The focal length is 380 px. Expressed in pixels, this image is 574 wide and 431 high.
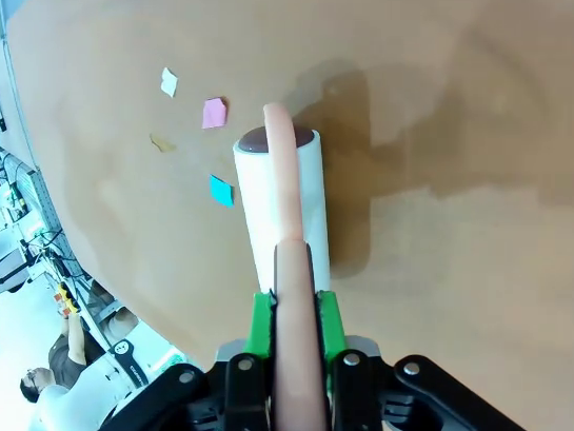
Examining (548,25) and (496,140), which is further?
(496,140)

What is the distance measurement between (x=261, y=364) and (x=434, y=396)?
50mm

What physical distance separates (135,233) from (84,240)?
0.290m

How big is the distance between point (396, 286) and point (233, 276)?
0.170 m

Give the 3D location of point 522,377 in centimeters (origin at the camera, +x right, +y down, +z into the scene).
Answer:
(14.6, 10.0, 19.0)

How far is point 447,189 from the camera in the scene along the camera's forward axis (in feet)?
0.583

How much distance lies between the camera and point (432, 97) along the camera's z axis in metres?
0.162

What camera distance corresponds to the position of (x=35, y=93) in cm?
54.1

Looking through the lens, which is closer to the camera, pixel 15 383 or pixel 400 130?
pixel 400 130

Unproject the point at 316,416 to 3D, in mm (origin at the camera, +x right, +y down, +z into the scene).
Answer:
(8, 57, 97)

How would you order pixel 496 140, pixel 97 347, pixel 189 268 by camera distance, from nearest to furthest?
1. pixel 496 140
2. pixel 189 268
3. pixel 97 347

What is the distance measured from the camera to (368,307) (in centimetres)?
25.2

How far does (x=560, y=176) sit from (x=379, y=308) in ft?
0.482

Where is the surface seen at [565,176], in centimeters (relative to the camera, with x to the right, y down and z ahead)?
(12.1, -1.8, 13.5)

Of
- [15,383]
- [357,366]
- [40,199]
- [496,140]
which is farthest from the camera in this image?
[15,383]

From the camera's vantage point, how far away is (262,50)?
0.212 metres

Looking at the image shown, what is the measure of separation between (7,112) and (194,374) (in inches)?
76.57

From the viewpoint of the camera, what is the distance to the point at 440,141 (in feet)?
0.555

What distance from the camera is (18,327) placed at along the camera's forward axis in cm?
330.6

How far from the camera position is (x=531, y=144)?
0.140 meters

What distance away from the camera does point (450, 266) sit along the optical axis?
195 millimetres

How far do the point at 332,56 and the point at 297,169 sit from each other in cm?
6.8

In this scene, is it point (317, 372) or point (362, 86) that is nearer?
point (317, 372)
